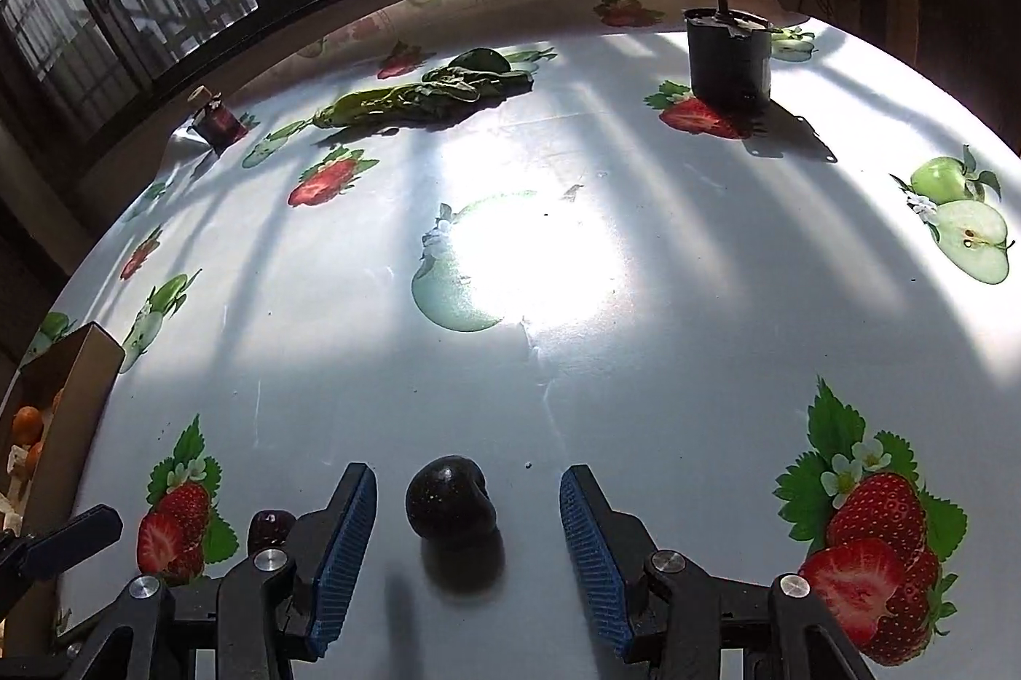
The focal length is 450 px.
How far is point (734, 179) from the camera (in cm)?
17.7
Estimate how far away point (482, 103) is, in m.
0.298
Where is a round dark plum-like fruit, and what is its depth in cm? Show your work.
Pixel: (449, 510)
Edge pixels: (433, 460), (461, 542)
Apparent size = √((461 - 433)² + (542 - 460)²) = 87 px
True size ≈ 2.4 cm
Depth = focal length · true size / apparent size = 450 · 2.4 / 87 = 12.4 cm
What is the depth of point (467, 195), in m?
0.226
